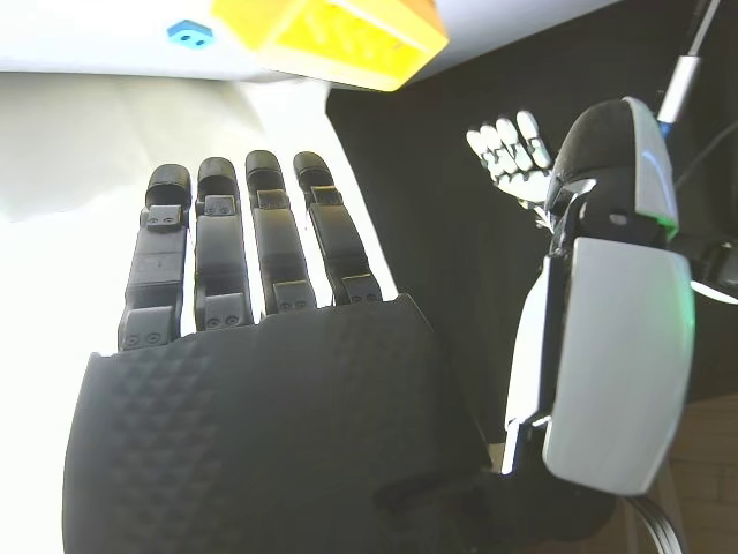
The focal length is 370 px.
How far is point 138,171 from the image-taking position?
0.432 meters
